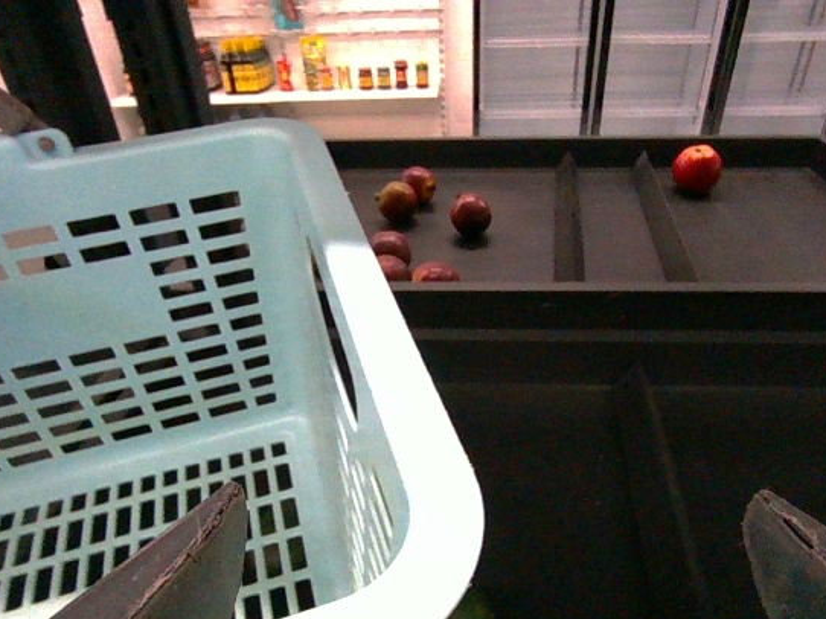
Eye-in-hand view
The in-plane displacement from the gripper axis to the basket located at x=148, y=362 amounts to 7.8 inches to the left and 4.6 inches down.
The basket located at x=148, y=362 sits 13.6 inches from the gripper's fingertips.
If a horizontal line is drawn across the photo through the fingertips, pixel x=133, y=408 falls above it.
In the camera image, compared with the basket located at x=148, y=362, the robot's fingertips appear lower.
